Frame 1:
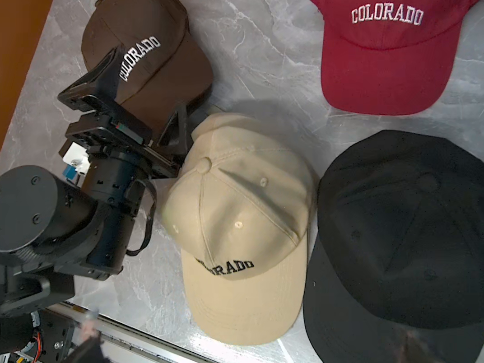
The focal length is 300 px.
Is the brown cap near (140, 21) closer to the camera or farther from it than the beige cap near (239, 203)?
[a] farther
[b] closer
[a]
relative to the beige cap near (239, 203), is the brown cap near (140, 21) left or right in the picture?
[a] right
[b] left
[b]
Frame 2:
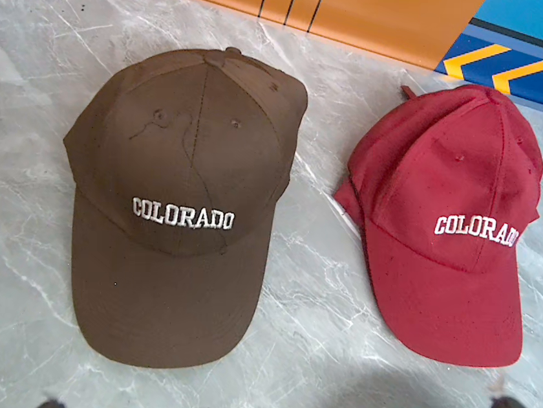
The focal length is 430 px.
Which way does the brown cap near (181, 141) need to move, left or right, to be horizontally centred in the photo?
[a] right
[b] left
[a]
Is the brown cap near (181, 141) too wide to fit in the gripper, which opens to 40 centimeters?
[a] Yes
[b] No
[b]
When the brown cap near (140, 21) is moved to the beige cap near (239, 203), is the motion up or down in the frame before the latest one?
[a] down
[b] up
[a]
